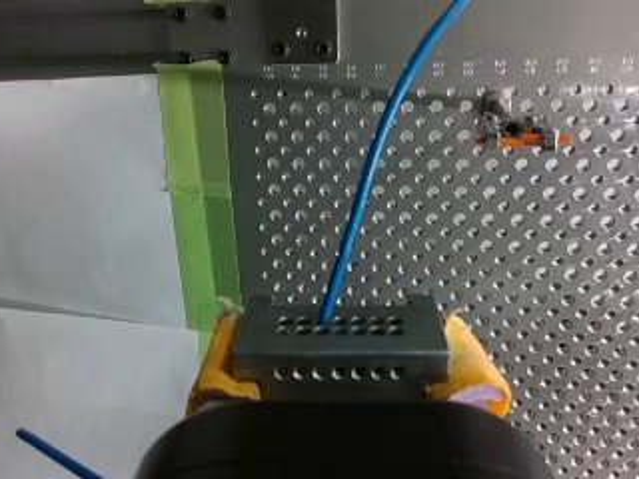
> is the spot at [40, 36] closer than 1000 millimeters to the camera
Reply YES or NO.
YES
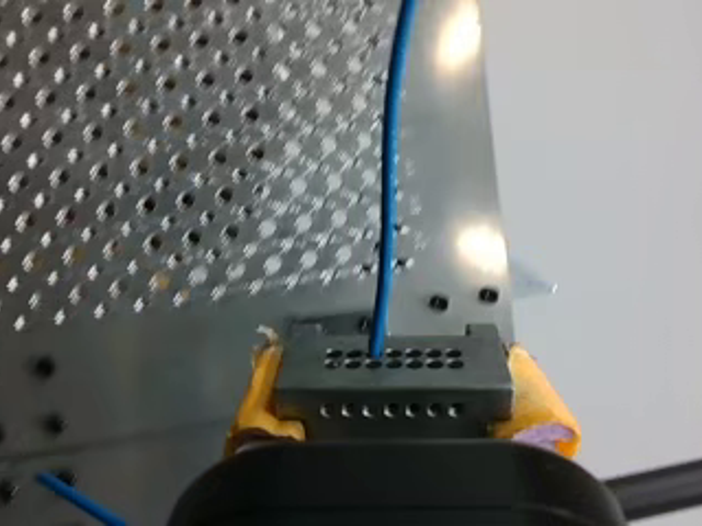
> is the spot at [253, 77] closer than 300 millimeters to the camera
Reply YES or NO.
NO
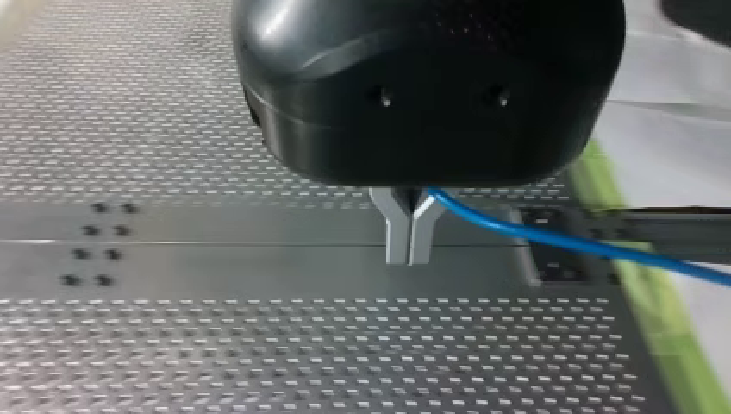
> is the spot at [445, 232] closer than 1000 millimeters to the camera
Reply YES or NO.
YES
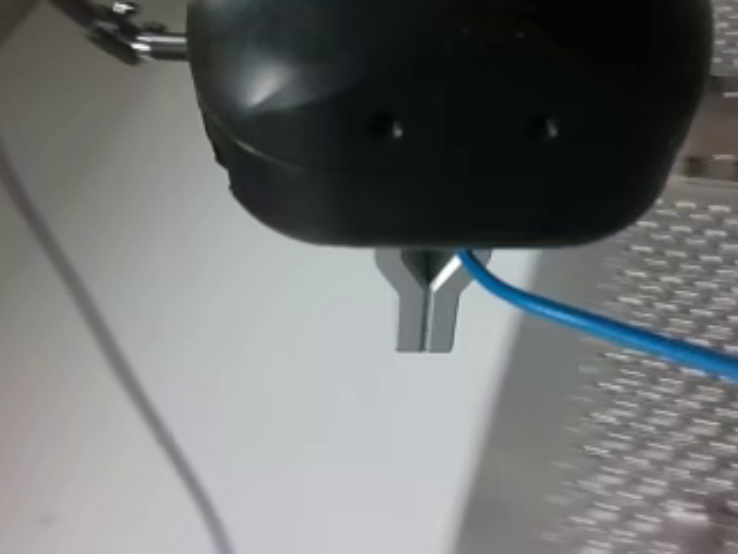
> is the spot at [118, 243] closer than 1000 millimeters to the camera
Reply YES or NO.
YES
